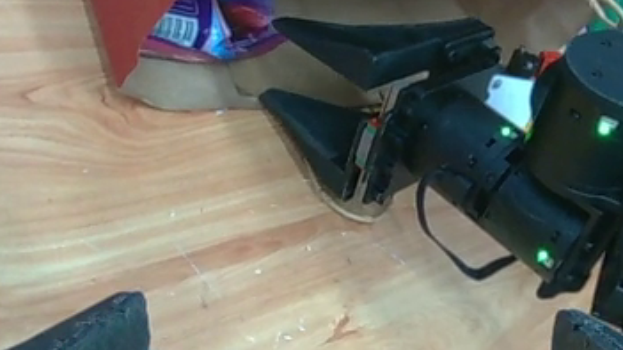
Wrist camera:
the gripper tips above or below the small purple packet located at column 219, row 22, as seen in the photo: Below
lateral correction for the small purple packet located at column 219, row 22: Left
